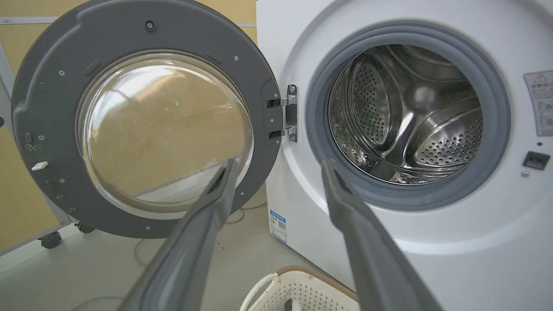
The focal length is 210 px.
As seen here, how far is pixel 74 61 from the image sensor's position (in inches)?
11.82

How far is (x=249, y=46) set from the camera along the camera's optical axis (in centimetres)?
40.0

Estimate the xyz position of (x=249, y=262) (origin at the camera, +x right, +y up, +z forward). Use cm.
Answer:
(-8.5, -35.8, 69.9)

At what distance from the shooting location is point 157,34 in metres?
0.333

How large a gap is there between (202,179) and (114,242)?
0.675 metres

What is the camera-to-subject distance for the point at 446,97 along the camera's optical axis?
0.601m

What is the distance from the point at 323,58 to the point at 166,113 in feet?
1.039

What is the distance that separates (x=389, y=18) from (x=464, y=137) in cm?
48.5

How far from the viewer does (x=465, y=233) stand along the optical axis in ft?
1.128

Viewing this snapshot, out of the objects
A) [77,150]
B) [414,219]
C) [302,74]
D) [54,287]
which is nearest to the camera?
[77,150]

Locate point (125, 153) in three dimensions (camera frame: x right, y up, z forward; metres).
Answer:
(-0.247, 0.002, 0.345)

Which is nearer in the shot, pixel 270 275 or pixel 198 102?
pixel 198 102

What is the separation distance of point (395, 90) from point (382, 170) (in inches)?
10.59

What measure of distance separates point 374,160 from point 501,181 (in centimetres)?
47.9

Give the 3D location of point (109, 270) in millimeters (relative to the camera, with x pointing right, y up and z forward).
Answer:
(-553, -386, 682)

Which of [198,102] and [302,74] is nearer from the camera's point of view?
[198,102]

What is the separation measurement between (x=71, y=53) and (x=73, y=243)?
33.71 inches

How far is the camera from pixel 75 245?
78.3cm

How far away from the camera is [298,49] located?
17.73 inches

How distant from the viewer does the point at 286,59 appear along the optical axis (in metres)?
0.464

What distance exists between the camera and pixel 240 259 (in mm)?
711

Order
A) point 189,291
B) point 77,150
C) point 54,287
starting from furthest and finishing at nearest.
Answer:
point 54,287 > point 77,150 > point 189,291

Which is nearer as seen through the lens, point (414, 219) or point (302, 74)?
point (414, 219)
